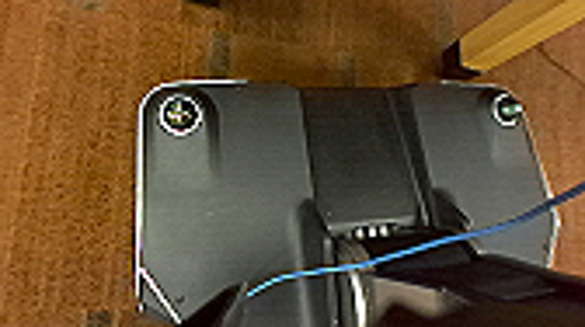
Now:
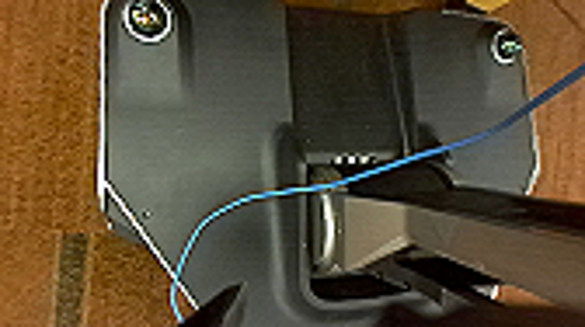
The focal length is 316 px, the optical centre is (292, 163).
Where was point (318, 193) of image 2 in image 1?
[346, 272]
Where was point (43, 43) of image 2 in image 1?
[78, 130]
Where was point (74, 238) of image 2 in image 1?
[98, 315]
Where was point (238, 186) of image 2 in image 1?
[267, 263]
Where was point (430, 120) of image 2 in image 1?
[444, 185]
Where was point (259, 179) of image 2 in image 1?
[287, 255]
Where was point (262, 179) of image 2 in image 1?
[290, 255]
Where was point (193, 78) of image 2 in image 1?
[220, 163]
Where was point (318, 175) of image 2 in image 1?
[343, 250]
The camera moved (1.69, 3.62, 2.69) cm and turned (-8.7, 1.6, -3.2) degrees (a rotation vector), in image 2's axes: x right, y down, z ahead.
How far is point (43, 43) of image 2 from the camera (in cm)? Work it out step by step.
Match in image 1: (78, 130)
Lens distortion: small
With the camera's turn undone = (78, 130) rotated by (8.7, -1.6, 3.2) degrees = (62, 66)
Parallax in y = 66 − 43 = 23 px
Pixels from centre = 66 − 163 = -97 px
Depth = (focal length × move down − pixels from centre × move ahead) / parallax = (316 × 3.62 − (-97) × 2.69) / 23 = (1143.92 − (-260.93)) / 23 = 1404.85 / 23 = 61.1 cm
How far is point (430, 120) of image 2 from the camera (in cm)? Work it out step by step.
Match in image 1: (444, 185)
Lens distortion: small
With the camera's turn undone = (444, 185) rotated by (8.7, -1.6, 3.2) degrees = (433, 145)
Parallax in y = 145 − 120 = 25 px
Pixels from centre = 145 − 163 = -18 px
Depth = (focal length × move down − pixels from centre × move ahead) / parallax = (316 × 3.62 − (-18) × 2.69) / 25 = (1143.92 − (-48.42)) / 25 = 1192.34 / 25 = 47.7 cm
